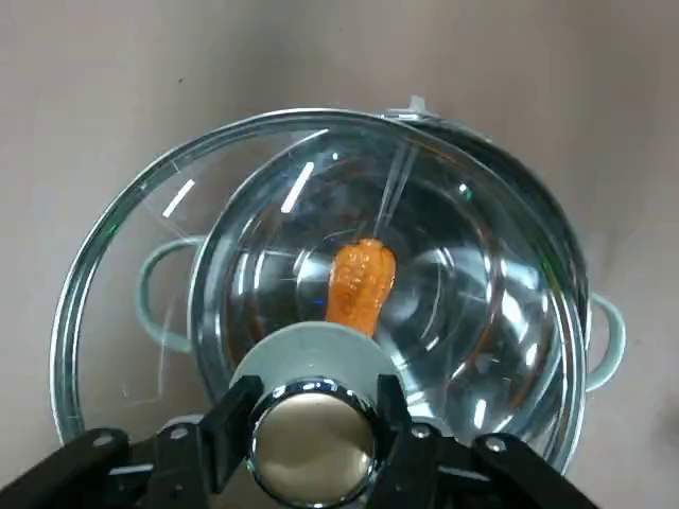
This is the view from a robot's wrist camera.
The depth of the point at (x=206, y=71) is 34.0 centimetres.
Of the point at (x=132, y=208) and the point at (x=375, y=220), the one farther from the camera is the point at (x=375, y=220).
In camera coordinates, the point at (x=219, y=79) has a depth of 34.1 centimetres.
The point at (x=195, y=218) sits 33.2 centimetres from the camera.
